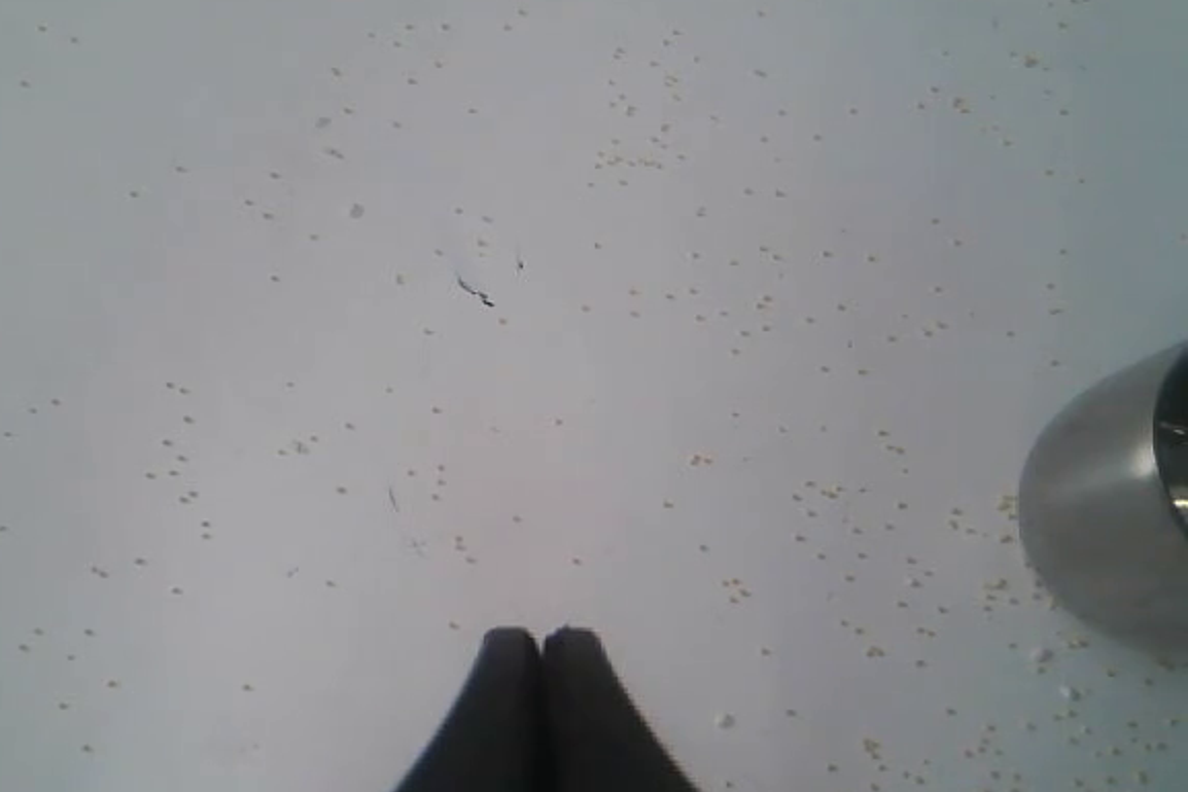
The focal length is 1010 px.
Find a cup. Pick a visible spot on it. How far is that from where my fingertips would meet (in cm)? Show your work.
Where the fingertips would meet: at (540, 703), depth: about 12.0 cm
Cup: at (1106, 502), depth: about 23.4 cm
Forward = object depth - fingertip depth = 23.4 - 12.0 = 11.4 cm
Right of the fingertips: about 13.1 cm
Down from the fingertips: about -1.6 cm
Distance = sqrt(forward^2 + right^2 + down^2) = sqrt(11.4^2 + 13.1^2 + (-1.6)^2) = 17.4 cm
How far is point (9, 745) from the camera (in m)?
0.285
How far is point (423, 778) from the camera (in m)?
0.084
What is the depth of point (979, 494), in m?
0.296
